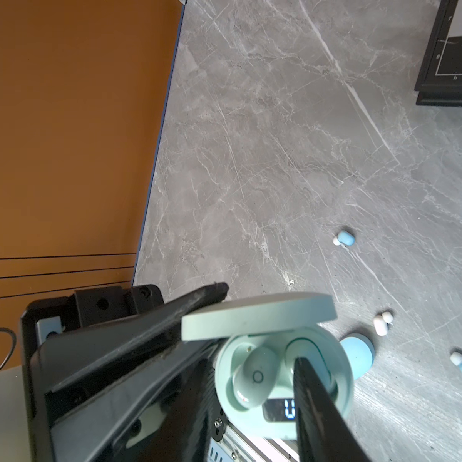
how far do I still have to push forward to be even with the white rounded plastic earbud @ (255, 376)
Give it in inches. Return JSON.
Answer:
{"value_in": 0.2}
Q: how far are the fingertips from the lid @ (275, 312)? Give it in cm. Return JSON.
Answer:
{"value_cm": 3.0}
